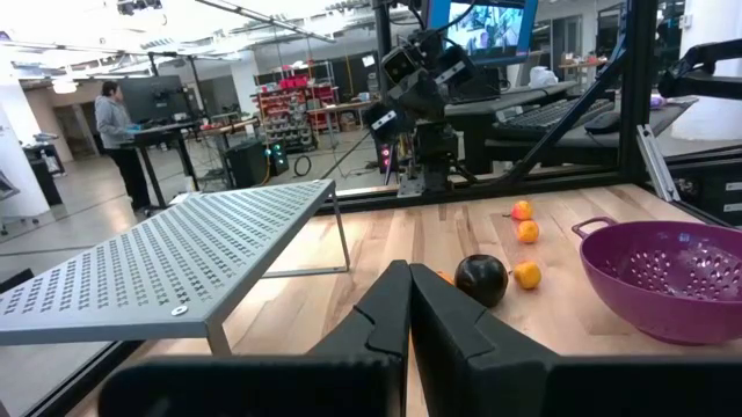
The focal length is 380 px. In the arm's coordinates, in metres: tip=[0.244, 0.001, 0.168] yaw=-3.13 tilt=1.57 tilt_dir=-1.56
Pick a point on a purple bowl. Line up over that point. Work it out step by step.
Purple bowl: pixel (663, 265)
Where the gripper would land: below the image
Offset right in the image ≈ 0.260 m
Offset up in the image ≈ 0.243 m
Image right, in the arm's axes = (cos(yaw), sin(yaw)) = (cos(-3.13), sin(-3.13)) = (-1.000, -0.012)
Image up, in the arm's axes = (-sin(yaw), cos(yaw)) = (0.012, -1.000)
Move = offset right × image right + offset up × image up = 0.260 × (-1.000, -0.012) + 0.243 × (0.012, -1.000) = (-0.257, -0.246) m
Goal = tip + move = (0.244, 0.001) + (-0.257, -0.246) = (-0.013, -0.245) m
Length of the move = √((-0.257)² + (-0.246)²) = 0.356 m
Lined up to begin with (within 0.02 m)? 0.356 ≥ 0.02, so no
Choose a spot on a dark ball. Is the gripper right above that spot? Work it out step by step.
Dark ball: pixel (480, 278)
Where the gripper would land: below the image
Offset right in the image ≈ 0.077 m
Offset up in the image ≈ 0.258 m
Image right, in the arm's axes = (cos(yaw), sin(yaw)) = (cos(-3.13), sin(-3.13)) = (-1.000, -0.012)
Image up, in the arm's axes = (-sin(yaw), cos(yaw)) = (0.012, -1.000)
Move = offset right × image right + offset up × image up = 0.077 × (-1.000, -0.012) + 0.258 × (0.012, -1.000) = (-0.074, -0.259) m
Goal = tip + move = (0.244, 0.001) + (-0.074, -0.259) = (0.170, -0.258) m
Length of the move = √((-0.074)² + (-0.259)²) = 0.269 m
Lined up (within 0.02 m)? 0.269 ≥ 0.02, so no
